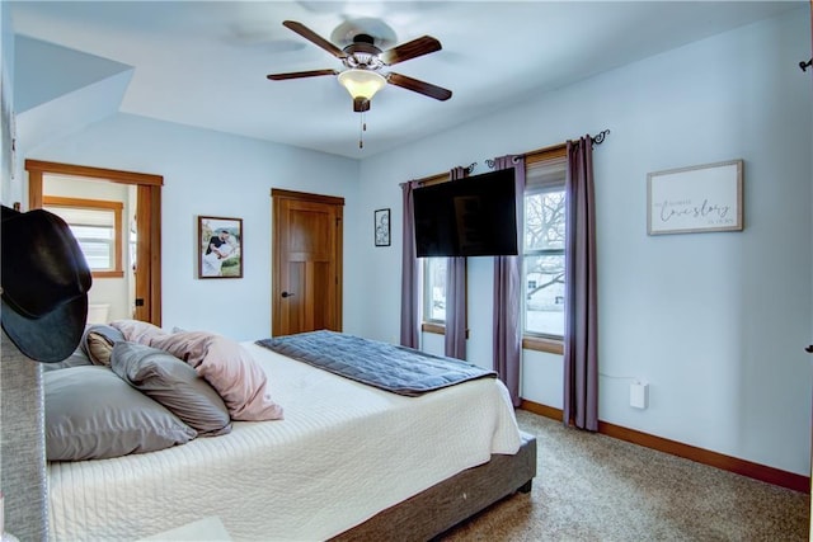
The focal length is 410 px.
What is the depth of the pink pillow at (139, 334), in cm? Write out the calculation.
Edges: (111, 323), (164, 336)
True span ≈ 29.8 cm
Span in pixels = sqrt((164 - 111)^2 + (336 - 323)^2) = 55 px
Distance from the camera = focal length * true span / span in pixels = 410 * 29.8 / 55 = 222.1 cm
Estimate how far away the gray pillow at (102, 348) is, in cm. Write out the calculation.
Edges: (112, 325), (90, 363)
True span ≈ 20.7 cm
Span in pixels = sqrt((112 - 90)^2 + (363 - 325)^2) = 44 px
Distance from the camera = focal length * true span / span in pixels = 410 * 20.7 / 44 = 192.9 cm
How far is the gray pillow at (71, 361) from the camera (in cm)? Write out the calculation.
Edges: (42, 369), (91, 362)
True span ≈ 23.1 cm
Span in pixels = sqrt((91 - 42)^2 + (369 - 362)^2) = 49 px
Distance from the camera = focal length * true span / span in pixels = 410 * 23.1 / 49 = 193.3 cm
